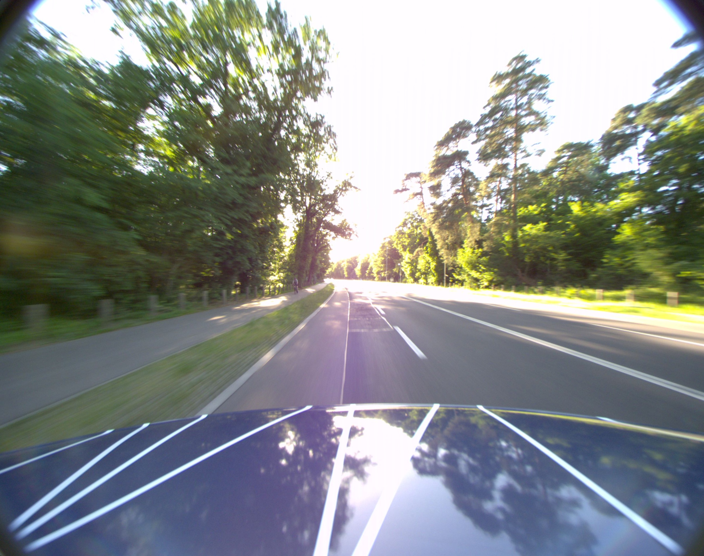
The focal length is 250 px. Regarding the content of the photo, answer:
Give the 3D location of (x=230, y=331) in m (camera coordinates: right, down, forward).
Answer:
(-3.99, 1.64, 8.02)

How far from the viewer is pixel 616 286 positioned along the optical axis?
19.9 metres

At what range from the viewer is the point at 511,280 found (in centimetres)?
2473

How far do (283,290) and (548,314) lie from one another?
913 inches

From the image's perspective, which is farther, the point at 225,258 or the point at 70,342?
the point at 225,258

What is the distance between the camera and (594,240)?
2451cm

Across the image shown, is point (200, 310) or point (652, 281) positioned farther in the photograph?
point (652, 281)

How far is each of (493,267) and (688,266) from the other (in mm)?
12900

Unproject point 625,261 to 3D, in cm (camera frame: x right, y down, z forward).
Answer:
(2213, -156, 2007)

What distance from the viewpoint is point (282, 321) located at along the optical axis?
31.3 feet

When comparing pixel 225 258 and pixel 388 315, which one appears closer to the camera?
pixel 388 315

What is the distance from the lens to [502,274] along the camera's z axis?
26.3 m

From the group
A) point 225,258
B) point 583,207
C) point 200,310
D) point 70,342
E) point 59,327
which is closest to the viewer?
point 70,342

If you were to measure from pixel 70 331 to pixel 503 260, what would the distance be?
33255mm

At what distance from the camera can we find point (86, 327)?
750 centimetres

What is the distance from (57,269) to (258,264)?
43.1 ft

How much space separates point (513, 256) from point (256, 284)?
27596 millimetres

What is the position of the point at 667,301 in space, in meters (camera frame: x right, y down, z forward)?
(15.77, 1.02, 12.42)

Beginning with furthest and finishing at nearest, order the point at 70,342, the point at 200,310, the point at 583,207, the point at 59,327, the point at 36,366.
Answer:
1. the point at 583,207
2. the point at 200,310
3. the point at 59,327
4. the point at 70,342
5. the point at 36,366

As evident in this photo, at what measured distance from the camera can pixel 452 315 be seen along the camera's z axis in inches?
403

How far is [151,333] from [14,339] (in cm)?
254

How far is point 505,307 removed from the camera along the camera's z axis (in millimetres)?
12493

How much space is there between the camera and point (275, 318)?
10339mm
